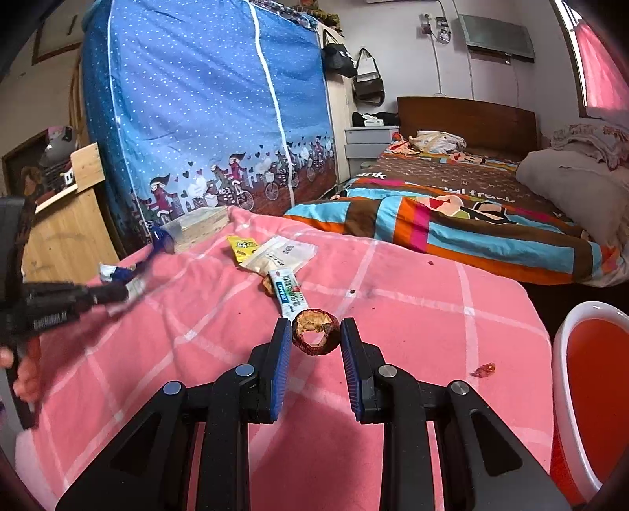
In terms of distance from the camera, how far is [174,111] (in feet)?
2.02

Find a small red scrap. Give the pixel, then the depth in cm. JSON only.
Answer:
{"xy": [484, 370], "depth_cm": 11.5}

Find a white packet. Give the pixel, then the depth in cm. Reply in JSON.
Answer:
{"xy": [279, 256], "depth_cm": 26.3}

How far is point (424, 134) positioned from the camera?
173.7 cm

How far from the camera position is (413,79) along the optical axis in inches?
65.76

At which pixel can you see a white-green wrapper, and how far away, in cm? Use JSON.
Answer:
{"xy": [289, 293], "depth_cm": 20.5}

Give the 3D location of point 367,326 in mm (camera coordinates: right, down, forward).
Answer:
(40, 45, 166)

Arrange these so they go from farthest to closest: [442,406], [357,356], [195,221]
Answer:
[195,221]
[357,356]
[442,406]

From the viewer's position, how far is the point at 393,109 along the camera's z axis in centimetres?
193.0

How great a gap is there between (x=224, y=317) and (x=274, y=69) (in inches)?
51.75

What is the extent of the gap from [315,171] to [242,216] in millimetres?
1168

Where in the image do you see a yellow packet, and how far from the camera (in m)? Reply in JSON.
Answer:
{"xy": [243, 246], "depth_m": 0.284}

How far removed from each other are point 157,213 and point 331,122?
148.4cm

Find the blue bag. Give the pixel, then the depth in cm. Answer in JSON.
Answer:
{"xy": [157, 240], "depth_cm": 33.4}

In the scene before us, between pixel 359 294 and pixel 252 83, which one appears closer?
pixel 359 294

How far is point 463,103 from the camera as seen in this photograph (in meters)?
1.51

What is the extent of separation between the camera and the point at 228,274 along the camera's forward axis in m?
0.25

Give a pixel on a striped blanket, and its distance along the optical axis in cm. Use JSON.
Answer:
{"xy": [452, 228], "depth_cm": 46.5}

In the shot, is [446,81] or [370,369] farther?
[446,81]

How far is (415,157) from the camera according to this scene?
5.009 ft

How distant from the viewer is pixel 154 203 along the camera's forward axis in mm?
667

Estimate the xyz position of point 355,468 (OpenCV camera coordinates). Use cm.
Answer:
(2.1, 10.2, 8.6)

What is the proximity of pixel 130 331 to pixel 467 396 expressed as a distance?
26.8cm
